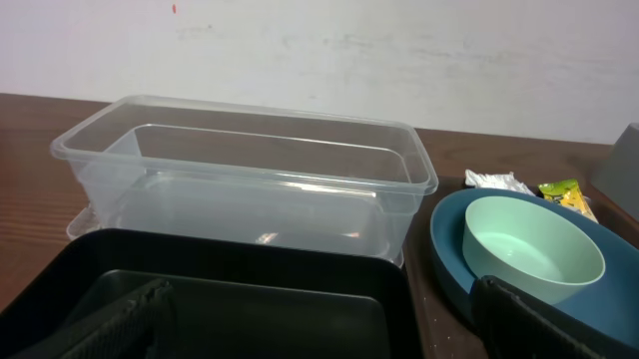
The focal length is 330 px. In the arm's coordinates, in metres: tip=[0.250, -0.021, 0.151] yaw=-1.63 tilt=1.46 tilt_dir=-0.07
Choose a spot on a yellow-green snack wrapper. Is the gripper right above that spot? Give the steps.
Yellow-green snack wrapper: pixel (562, 192)
Where the gripper would land: below the image
Offset right in the image ≈ 0.328 m
Offset up in the image ≈ 0.283 m
Image right, in the arm's axes = (cos(yaw), sin(yaw)) = (cos(-1.63), sin(-1.63)) = (-0.059, -0.998)
Image up, in the arm's axes = (-sin(yaw), cos(yaw)) = (0.998, -0.059)
Move = offset right × image right + offset up × image up = 0.328 × (-0.059, -0.998) + 0.283 × (0.998, -0.059) = (0.263, -0.344) m
Goal = tip + move = (0.250, -0.021) + (0.263, -0.344) = (0.513, -0.365) m
Length of the move = √(0.263² + (-0.344)²) = 0.433 m
Lined up (within 0.02 m)? 0.433 ≥ 0.02, so no
